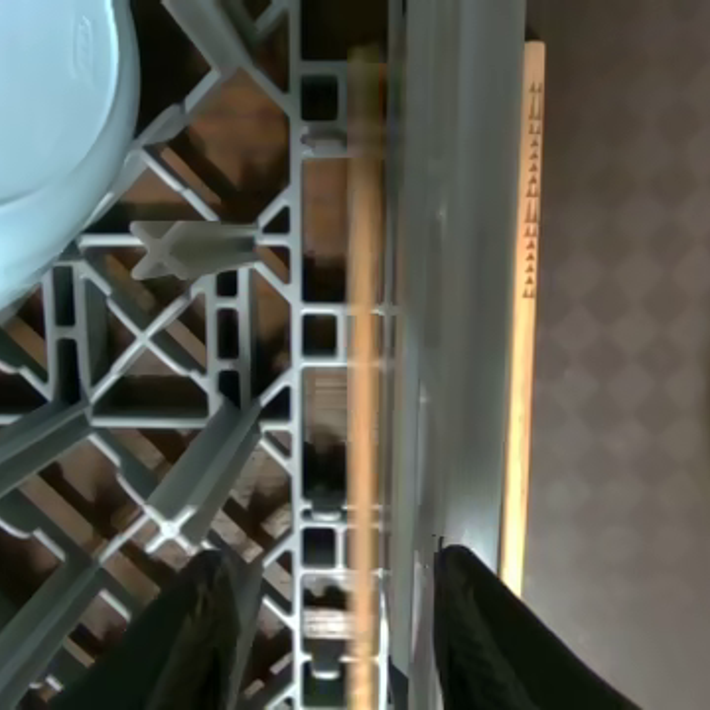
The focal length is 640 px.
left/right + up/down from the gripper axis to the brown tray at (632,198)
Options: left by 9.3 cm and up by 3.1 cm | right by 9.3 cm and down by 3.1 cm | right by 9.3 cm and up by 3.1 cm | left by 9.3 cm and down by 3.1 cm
right by 9.3 cm and up by 3.1 cm
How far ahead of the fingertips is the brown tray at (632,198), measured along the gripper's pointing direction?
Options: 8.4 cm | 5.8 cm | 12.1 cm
12.1 cm
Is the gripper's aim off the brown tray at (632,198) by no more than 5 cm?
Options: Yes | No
No
